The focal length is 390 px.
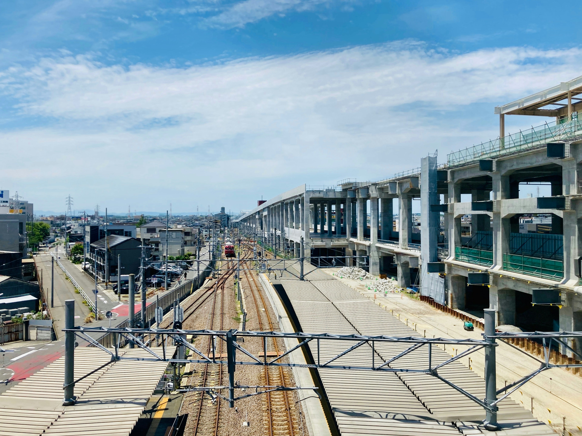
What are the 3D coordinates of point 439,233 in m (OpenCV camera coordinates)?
(19.08, 1.98, 50.53)

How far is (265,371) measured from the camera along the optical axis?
18.6 meters

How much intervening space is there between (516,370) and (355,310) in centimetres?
859

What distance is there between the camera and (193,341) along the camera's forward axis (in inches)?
934

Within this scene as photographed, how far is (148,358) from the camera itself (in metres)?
11.9

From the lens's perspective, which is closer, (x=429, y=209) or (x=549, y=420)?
(x=549, y=420)

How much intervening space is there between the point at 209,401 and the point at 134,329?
540 centimetres

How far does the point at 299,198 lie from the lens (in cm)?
5800

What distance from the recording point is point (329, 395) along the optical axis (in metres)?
12.2

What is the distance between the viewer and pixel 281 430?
44.9ft

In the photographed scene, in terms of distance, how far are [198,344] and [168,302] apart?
41.3 feet

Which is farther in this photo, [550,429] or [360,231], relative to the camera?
[360,231]

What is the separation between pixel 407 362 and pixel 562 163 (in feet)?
45.9

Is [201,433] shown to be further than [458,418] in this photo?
Yes

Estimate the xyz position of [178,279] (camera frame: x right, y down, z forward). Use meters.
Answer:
(-13.36, 7.33, 46.91)

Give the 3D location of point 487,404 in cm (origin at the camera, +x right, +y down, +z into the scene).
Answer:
(542, 516, 1084)

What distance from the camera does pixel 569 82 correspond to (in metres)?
24.5

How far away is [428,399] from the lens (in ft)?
39.6

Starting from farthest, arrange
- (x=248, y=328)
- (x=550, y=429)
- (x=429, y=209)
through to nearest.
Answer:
(x=429, y=209) → (x=248, y=328) → (x=550, y=429)

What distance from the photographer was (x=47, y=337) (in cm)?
2558

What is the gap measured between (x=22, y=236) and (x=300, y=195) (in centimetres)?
4908

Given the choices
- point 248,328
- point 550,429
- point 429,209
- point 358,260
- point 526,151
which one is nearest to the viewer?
point 550,429

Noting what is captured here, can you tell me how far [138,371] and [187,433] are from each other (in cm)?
279
